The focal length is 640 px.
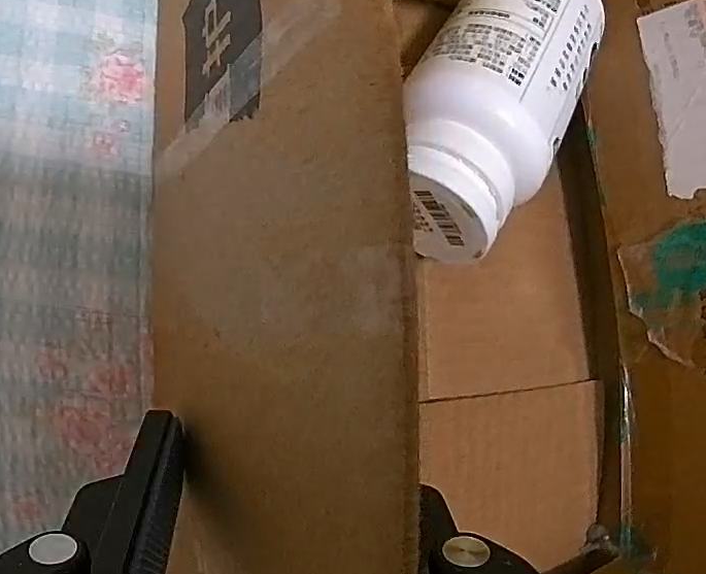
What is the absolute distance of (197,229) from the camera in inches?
4.11

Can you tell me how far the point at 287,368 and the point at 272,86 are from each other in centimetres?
3.8

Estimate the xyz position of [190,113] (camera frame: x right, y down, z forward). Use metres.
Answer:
(-0.028, -0.031, 0.107)

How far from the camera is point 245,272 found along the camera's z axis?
0.090 metres

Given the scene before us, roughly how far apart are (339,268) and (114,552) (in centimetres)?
5.0

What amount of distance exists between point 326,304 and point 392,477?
0.070ft

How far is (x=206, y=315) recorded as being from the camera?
0.101 metres

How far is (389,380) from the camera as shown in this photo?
2.52 inches

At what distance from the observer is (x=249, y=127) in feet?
0.289

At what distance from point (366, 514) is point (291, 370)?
0.071ft

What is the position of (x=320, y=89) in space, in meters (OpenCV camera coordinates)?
(-0.004, -0.024, 0.073)

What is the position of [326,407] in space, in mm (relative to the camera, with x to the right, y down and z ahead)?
(-3, 14, 73)

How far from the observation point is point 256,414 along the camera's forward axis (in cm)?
8.8

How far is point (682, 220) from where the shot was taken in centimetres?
20.6

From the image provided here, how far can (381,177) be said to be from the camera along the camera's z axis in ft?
0.211

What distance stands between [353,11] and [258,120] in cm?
2.4

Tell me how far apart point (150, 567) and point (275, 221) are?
53mm

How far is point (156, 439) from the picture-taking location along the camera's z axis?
0.339 ft
